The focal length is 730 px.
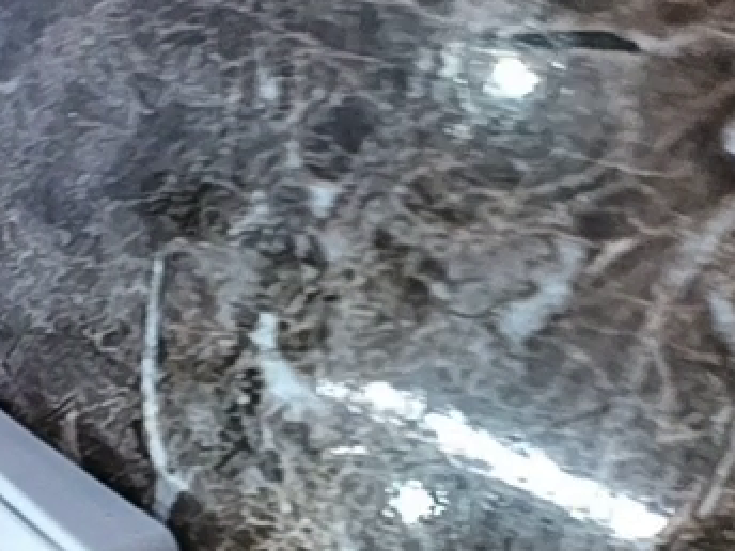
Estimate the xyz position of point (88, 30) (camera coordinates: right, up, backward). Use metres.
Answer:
(-0.062, 0.055, -0.150)

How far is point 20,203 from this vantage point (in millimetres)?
174

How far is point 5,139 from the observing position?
0.179m

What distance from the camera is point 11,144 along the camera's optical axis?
0.578 ft

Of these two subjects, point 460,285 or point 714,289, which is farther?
point 460,285

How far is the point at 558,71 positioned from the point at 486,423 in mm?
46

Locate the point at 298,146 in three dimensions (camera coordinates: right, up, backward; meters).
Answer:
(-0.011, 0.020, -0.111)

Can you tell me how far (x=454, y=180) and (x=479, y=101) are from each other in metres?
0.011

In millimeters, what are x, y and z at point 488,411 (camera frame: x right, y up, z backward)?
(16, -17, -93)

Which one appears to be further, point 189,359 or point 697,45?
point 189,359

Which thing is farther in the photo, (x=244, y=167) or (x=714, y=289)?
(x=244, y=167)

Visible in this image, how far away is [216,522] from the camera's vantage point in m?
0.130

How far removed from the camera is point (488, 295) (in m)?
0.092

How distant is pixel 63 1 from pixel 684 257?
14.9 centimetres

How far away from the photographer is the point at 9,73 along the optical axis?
17.7 centimetres

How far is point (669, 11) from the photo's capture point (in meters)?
0.075

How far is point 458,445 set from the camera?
0.315ft

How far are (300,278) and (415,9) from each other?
0.044m

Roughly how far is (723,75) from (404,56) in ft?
0.142

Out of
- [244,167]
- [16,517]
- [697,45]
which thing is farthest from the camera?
[16,517]

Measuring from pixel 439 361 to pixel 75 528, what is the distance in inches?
3.32

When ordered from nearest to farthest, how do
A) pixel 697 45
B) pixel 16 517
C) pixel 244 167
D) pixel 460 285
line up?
1. pixel 697 45
2. pixel 460 285
3. pixel 244 167
4. pixel 16 517

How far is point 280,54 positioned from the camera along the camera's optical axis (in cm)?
11.3
